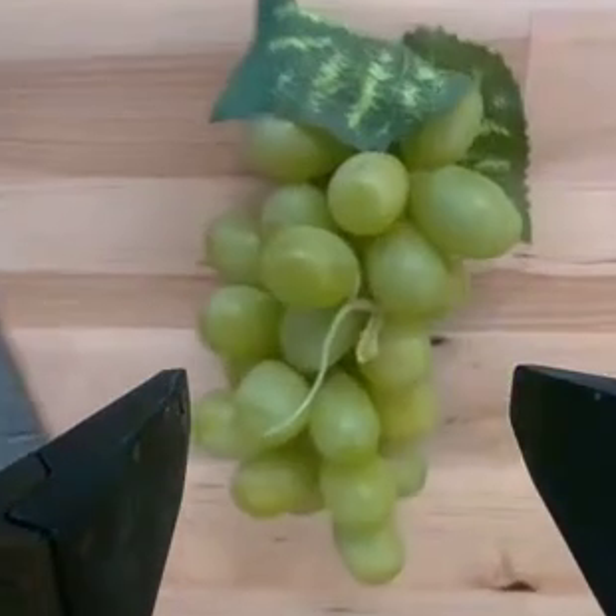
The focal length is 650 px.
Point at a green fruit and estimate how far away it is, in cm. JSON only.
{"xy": [368, 189], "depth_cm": 13.3}
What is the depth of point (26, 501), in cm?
6.2
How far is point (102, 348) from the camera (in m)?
0.19
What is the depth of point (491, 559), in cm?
20.9
